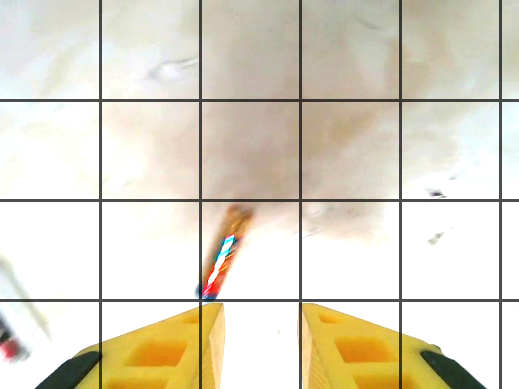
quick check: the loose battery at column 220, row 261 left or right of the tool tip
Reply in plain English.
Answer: Left for the loose battery at column 220, row 261.
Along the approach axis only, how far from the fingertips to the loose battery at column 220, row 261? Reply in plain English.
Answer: I'd say 40 millimeters.
